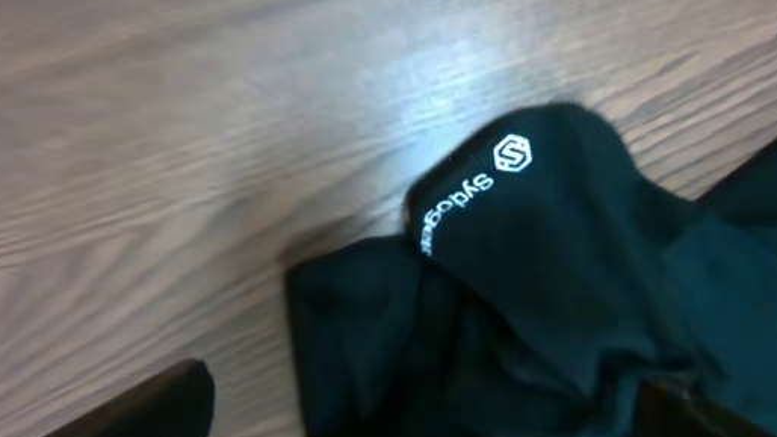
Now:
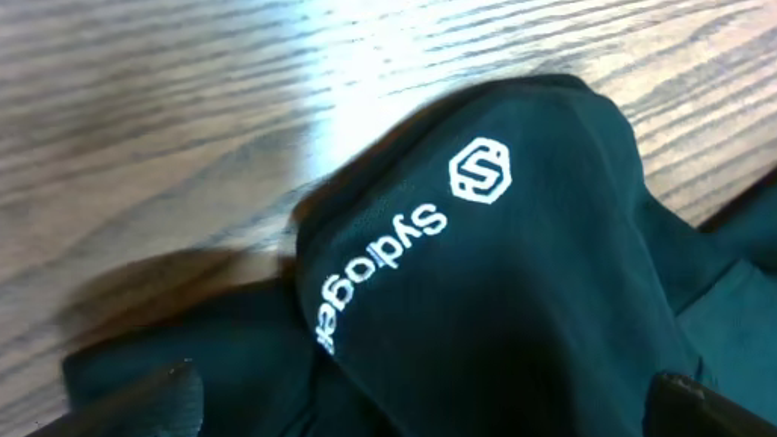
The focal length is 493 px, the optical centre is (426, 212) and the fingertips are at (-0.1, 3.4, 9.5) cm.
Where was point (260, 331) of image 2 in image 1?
[389, 256]
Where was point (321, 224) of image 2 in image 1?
[422, 194]
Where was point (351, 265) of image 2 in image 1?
[439, 204]
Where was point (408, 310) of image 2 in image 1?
[474, 229]
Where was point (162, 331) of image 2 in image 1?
[336, 261]
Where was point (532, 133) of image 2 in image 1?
[543, 133]
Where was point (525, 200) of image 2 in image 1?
[539, 171]
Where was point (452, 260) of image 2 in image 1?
[498, 204]
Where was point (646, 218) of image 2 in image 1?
[638, 192]
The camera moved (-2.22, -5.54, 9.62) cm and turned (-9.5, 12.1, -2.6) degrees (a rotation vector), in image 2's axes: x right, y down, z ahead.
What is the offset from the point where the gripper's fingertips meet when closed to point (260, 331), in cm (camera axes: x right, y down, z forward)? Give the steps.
Same point in image 1: (389, 256)
Lens distortion: small
With the camera's turn undone = (389, 256) rotated by (9.5, -12.1, 2.6) degrees = (281, 170)
Parallax in y = 170 − 331 = -161 px
Pixels from centre = 170 − 212 = -42 px
Depth = (focal length × move down − pixels from centre × move ahead) / parallax = (493 × (-5.54) − (-42) × 9.62) / (-161) = (-2731.22 − (-404.04)) / (-161) = -2327.18 / (-161) = 14.5 cm
Right of the camera = (x − centre x) × depth / focal length = (260 − 426) × 14.5 / 493 = -4.9 cm
Down from the camera = (y − centre y) × depth / focal length = (331 − 212) × 14.5 / 493 = 3.5 cm
From the fingertips = (right, down, depth) − fingertips = (-4.9, 3.5, 14.5) − (-0.1, 3.4, 9.5) = (-4.8, 0.1, 5.0) cm
Between the fingers? no
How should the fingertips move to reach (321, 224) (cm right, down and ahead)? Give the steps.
Same point in image 1: (422, 194)
Lens distortion: small
With the camera's turn undone = (422, 194) rotated by (9.5, -12.1, 2.6) degrees = (318, 106)
Parallax in y = 106 − 224 = -118 px
Pixels from centre = 106 − 212 = -106 px
Depth = (focal length × move down − pixels from centre × move ahead) / parallax = (493 × (-5.54) − (-106) × 9.62) / (-118) = (-2731.22 − (-1019.72)) / (-118) = -1711.5 / (-118) = 14.5 cm
Right of the camera = (x − centre x) × depth / focal length = (321 − 426) × 14.5 / 493 = -3.1 cm
Down from the camera = (y − centre y) × depth / focal length = (224 − 212) × 14.5 / 493 = 0.4 cm
From the fingertips = (right, down, depth) − fingertips = (-3.1, 0.4, 14.5) − (-0.1, 3.4, 9.5) = (-3.0, -3.0, 5.0) cm
Between the fingers? no
